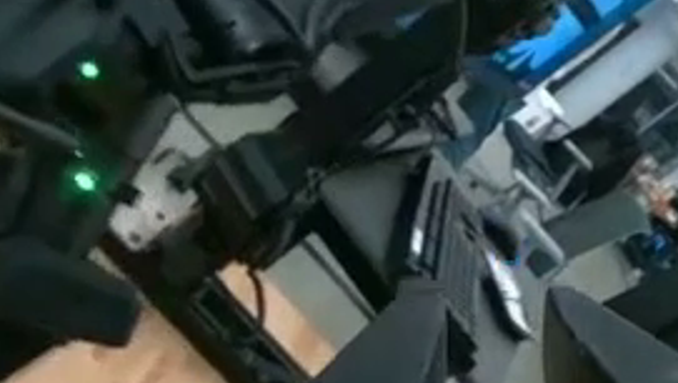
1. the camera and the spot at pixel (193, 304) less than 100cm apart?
yes
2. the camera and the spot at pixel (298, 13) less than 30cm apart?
no
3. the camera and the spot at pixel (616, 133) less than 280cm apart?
no
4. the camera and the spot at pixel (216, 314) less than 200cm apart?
yes
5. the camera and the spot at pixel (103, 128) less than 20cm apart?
no
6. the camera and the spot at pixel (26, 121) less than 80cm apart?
yes
